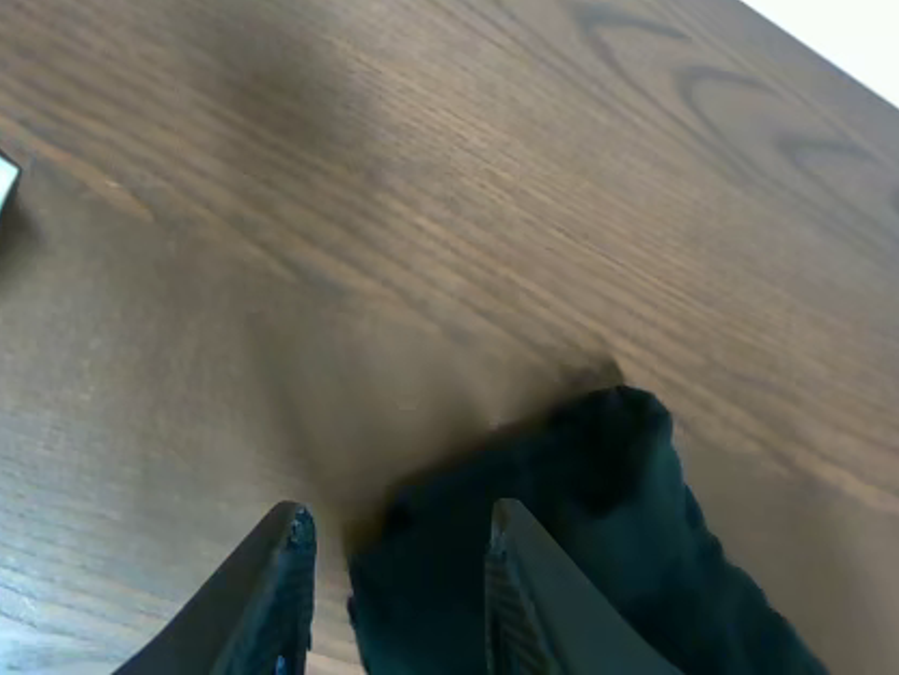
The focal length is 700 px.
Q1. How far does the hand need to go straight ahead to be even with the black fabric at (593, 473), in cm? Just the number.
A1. 21.2

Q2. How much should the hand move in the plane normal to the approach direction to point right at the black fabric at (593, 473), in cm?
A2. right by 10.7, then down by 17.3

